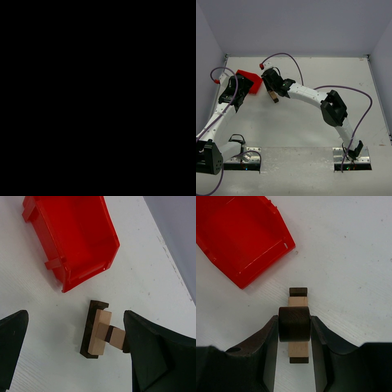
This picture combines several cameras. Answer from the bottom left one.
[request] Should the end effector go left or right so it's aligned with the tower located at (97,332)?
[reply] right
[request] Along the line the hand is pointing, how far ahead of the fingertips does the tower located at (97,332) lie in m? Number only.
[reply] 0.074
